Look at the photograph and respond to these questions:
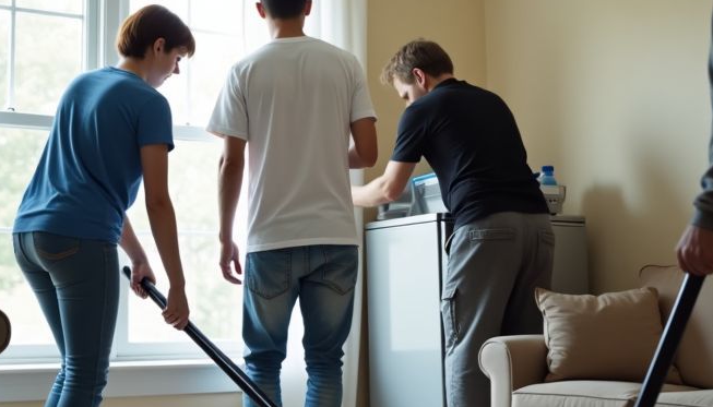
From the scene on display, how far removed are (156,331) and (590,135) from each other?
6.30 ft

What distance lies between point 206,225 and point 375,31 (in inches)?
45.6

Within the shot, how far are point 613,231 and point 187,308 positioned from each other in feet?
6.28

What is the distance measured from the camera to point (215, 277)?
410cm

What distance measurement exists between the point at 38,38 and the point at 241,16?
83 centimetres

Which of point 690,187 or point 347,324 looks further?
point 690,187

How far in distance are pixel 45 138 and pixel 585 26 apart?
223 centimetres

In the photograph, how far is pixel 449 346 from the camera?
11.5 feet

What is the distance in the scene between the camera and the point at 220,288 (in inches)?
162

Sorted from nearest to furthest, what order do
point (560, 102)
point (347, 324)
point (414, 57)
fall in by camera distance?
1. point (347, 324)
2. point (414, 57)
3. point (560, 102)

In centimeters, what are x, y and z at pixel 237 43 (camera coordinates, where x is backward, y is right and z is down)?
(-426, -49, -66)

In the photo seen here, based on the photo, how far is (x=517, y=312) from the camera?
3.49 meters

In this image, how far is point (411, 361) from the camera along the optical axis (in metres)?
3.91

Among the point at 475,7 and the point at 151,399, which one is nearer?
the point at 151,399

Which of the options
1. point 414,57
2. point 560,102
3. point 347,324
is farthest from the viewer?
point 560,102

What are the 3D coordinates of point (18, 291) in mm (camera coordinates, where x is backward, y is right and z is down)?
(-3746, -1223, 319)

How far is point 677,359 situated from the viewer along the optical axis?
3.28 metres

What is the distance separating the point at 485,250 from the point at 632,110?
111 cm

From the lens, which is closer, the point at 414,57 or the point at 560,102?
the point at 414,57

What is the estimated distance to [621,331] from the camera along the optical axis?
3221 mm

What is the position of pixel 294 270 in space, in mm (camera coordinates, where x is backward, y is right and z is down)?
(-3084, -185, 198)

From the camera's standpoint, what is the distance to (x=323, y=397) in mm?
3133

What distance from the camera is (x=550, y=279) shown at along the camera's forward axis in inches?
143
